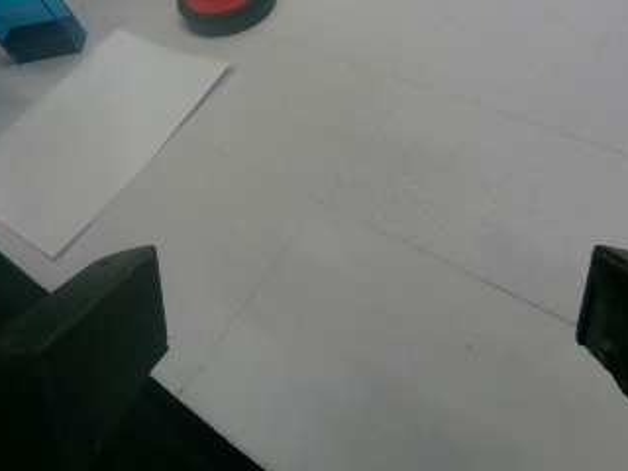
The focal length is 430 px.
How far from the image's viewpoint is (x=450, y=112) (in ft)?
0.736

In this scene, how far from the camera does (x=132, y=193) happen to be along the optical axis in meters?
0.235

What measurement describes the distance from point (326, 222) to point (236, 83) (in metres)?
0.119

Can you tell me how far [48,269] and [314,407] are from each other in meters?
0.153

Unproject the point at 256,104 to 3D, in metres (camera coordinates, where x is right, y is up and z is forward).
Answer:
(-0.034, 0.077, 0.252)

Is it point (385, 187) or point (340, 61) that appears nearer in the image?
point (385, 187)

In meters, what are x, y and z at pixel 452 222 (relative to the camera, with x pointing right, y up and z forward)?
(0.063, 0.006, 0.193)

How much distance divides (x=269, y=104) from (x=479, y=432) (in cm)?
19.7

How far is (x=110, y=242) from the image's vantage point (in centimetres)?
22.1

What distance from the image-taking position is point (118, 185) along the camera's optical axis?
23.9 centimetres

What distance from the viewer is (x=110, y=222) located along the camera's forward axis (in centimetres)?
22.7

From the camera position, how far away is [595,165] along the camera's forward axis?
0.194 meters

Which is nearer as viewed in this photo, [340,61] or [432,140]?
[432,140]

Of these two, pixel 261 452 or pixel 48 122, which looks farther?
pixel 48 122

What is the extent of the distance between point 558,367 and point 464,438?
1.76 inches

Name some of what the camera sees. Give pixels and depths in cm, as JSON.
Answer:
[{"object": "stamp", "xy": [28, 24], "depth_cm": 28.7}, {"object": "paper", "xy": [83, 126], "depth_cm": 26.7}]

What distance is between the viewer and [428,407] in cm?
15.8

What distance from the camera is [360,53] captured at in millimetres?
259
